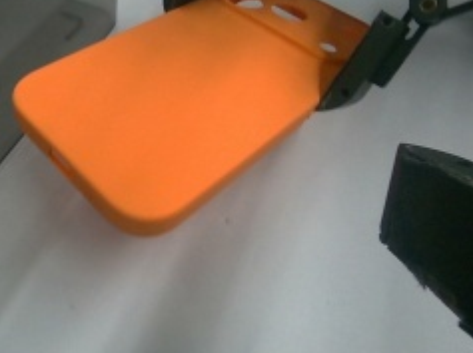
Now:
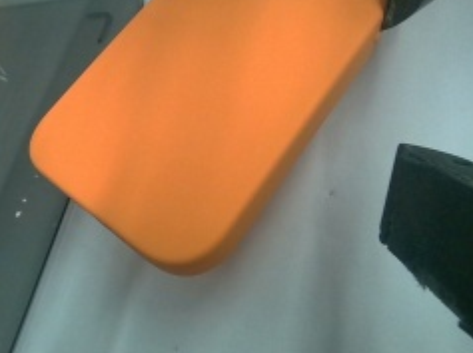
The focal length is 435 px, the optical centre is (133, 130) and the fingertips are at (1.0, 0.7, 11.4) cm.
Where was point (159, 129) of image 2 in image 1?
[140, 115]
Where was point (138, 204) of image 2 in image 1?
[115, 165]
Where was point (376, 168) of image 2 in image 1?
[262, 213]
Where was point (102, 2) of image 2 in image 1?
[77, 8]
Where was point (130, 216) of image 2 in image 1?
[105, 172]
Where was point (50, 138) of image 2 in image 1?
[40, 88]
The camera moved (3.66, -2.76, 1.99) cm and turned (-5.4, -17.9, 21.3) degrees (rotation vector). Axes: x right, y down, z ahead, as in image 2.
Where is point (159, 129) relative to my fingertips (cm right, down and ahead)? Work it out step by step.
Match in image 1: (140, 115)
Lens distortion: small
With the camera's turn undone = (140, 115) rotated by (5.4, 17.9, -21.3) degrees = (264, 45)
Disparity in x = 264 - 159 = 105 px
Pixels from centre = 264 - 133 = 131 px
Depth = (focal length * move right - pixels from centre * move ahead) / disparity = (435 * 3.66 - 131 * 1.99) / 105 = (1592.1 - 260.69) / 105 = 1331.41 / 105 = 12.7 cm
Right of the camera = (x - centre x) * depth / focal length = (159 - 133) * 12.7 / 435 = 0.8 cm
Down from the camera = (y - centre y) * depth / focal length = (129 - 130) * 12.7 / 435 = 0.0 cm
From the fingertips = (right, down, depth) - fingertips = (0.8, 0.0, 12.7) - (1.0, 0.7, 11.4) = (-0.2, -0.7, 1.3) cm
Between the fingers? no
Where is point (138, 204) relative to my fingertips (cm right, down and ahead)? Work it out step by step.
Match in image 1: (115, 165)
Lens distortion: small
With the camera's turn undone = (115, 165) rotated by (5.4, 17.9, -21.3) degrees = (258, 104)
Disparity in x = 258 - 138 = 120 px
Pixels from centre = 258 - 133 = 125 px
Depth = (focal length * move right - pixels from centre * move ahead) / disparity = (435 * 3.66 - 125 * 1.99) / 120 = (1592.1 - 248.75) / 120 = 1343.35 / 120 = 11.2 cm
Right of the camera = (x - centre x) * depth / focal length = (138 - 133) * 11.2 / 435 = 0.1 cm
Down from the camera = (y - centre y) * depth / focal length = (204 - 130) * 11.2 / 435 = 1.9 cm
From the fingertips = (right, down, depth) - fingertips = (0.1, 1.9, 11.2) - (1.0, 0.7, 11.4) = (-0.9, 1.2, -0.2) cm
Between the fingers? maybe
